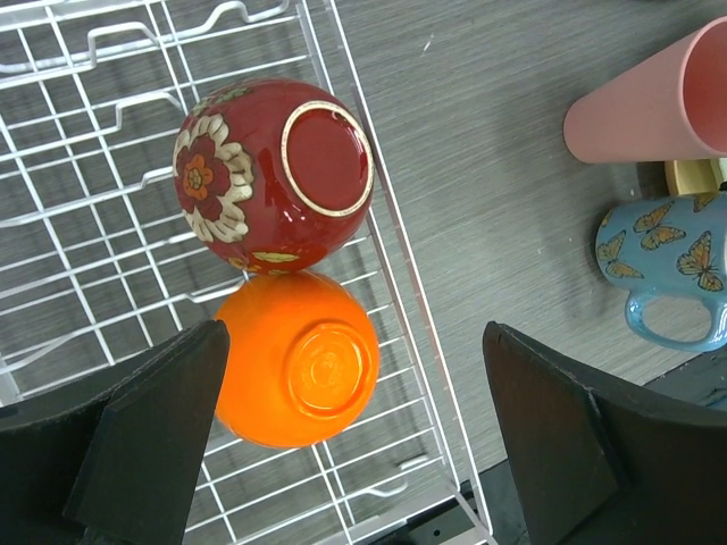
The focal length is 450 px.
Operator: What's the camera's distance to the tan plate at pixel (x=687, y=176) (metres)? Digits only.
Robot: 0.420
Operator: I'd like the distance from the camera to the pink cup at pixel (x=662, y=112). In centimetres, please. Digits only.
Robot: 29.2
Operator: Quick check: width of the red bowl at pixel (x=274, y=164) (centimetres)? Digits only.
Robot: 10.5
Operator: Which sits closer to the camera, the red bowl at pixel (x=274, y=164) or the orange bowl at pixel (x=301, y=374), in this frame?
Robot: red bowl
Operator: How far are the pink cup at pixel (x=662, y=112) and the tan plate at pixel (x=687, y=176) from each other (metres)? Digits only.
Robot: 0.170
